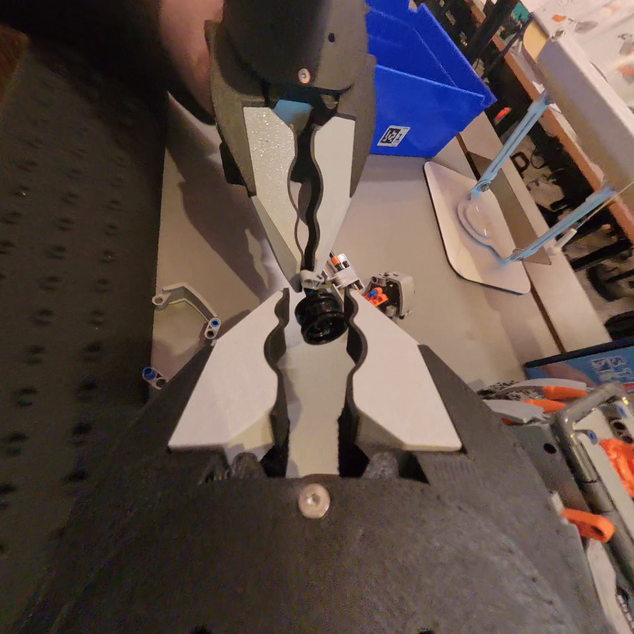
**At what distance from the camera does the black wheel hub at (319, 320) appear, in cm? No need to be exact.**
15 cm

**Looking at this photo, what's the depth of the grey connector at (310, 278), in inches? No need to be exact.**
6 in

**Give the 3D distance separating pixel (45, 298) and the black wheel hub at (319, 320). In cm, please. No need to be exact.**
16 cm

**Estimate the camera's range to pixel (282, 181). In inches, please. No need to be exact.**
6 in

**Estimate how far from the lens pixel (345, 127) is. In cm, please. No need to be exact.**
15 cm

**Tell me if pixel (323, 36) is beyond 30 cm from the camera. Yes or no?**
No

